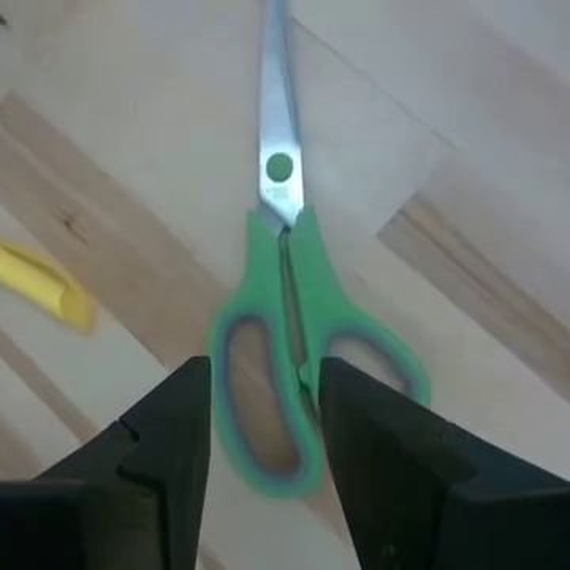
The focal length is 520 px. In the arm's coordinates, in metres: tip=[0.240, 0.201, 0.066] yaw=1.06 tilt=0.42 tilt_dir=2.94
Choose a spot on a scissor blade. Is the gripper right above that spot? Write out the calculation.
Scissor blade: at (281, 179)
Spot straight below the gripper: (273, 347)
Offset right in the picture ≈ 0.002 m
Offset up in the picture ≈ 0.063 m
Picture right, in the arm's axes = (cos(yaw), sin(yaw)) = (cos(1.06), sin(1.06)) = (0.489, 0.872)
Picture up, in the arm's axes = (-sin(yaw), cos(yaw)) = (-0.872, 0.489)
Move = offset right · picture right + offset up · picture up = 0.002 · (0.489, 0.872) + 0.063 · (-0.872, 0.489) = (-0.054, 0.033) m
Goal = tip + move = (0.240, 0.201) + (-0.054, 0.033) = (0.186, 0.234) m
Length of the move = √((-0.054)² + 0.033²) = 0.063 m
Lined up (within 0.02 m)? 0.063 ≥ 0.02, so no
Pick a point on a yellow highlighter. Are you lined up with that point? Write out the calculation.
Yellow highlighter: at (30, 274)
Spot straight below the gripper: (273, 347)
Offset right in the picture ≈ -0.094 m
Offset up in the picture ≈ 0.026 m
Picture right, in the arm's axes = (cos(yaw), sin(yaw)) = (cos(1.06), sin(1.06)) = (0.489, 0.872)
Picture up, in the arm's axes = (-sin(yaw), cos(yaw)) = (-0.872, 0.489)
Move = offset right · picture right + offset up · picture up = -0.094 · (0.489, 0.872) + 0.026 · (-0.872, 0.489) = (-0.069, -0.069) m
Goal = tip + move = (0.240, 0.201) + (-0.069, -0.069) = (0.171, 0.132) m
Length of the move = √((-0.069)² + (-0.069)²) = 0.098 m
Lined up (within 0.02 m)? 0.098 ≥ 0.02, so no
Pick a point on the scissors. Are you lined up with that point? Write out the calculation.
Scissors: at (315, 314)
Spot straight below the gripper: (273, 347)
Offset right in the picture ≈ 0.015 m
Offset up in the picture ≈ 0.013 m
Picture right, in the arm's axes = (cos(yaw), sin(yaw)) = (cos(1.06), sin(1.06)) = (0.489, 0.872)
Picture up, in the arm's axes = (-sin(yaw), cos(yaw)) = (-0.872, 0.489)
Move = offset right · picture right + offset up · picture up = 0.015 · (0.489, 0.872) + 0.013 · (-0.872, 0.489) = (-0.004, 0.019) m
Goal = tip + move = (0.240, 0.201) + (-0.004, 0.019) = (0.236, 0.220) m
Length of the move = √((-0.004)² + 0.019²) = 0.019 m
Lined up (within 0.02 m)? 0.019 < 0.02, so yes
